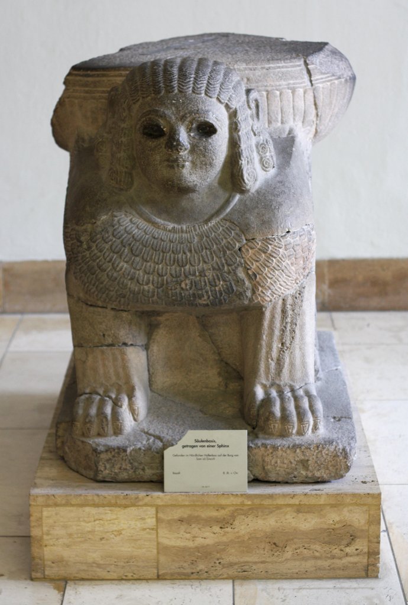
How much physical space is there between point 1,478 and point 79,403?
0.62m

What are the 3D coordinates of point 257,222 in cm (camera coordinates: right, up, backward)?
(13, 20, -253)

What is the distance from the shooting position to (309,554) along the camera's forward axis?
2.66 m

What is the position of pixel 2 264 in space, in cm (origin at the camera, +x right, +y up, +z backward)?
(-90, 17, -456)

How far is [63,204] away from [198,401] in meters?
1.94

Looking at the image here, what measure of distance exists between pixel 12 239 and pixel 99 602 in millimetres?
2295

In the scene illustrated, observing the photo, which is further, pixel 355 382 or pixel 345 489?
pixel 355 382

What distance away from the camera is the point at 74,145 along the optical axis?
9.18ft

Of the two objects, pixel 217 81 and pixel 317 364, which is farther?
pixel 317 364

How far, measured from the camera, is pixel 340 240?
4.54m

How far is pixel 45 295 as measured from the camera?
4598mm

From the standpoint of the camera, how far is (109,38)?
4273 mm

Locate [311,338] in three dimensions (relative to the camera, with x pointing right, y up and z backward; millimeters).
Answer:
(286, -96, -2740)

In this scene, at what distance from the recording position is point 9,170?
14.7 feet

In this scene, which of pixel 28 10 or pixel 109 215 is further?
pixel 28 10

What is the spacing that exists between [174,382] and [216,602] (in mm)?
624

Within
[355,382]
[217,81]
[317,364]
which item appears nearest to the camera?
[217,81]

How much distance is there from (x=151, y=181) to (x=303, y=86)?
1.61 feet

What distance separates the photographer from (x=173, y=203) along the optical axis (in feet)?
8.43

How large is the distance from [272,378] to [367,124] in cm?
200

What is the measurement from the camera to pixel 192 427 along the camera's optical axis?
2705mm

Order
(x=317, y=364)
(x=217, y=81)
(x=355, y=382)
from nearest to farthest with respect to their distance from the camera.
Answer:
1. (x=217, y=81)
2. (x=317, y=364)
3. (x=355, y=382)

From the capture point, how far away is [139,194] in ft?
8.54
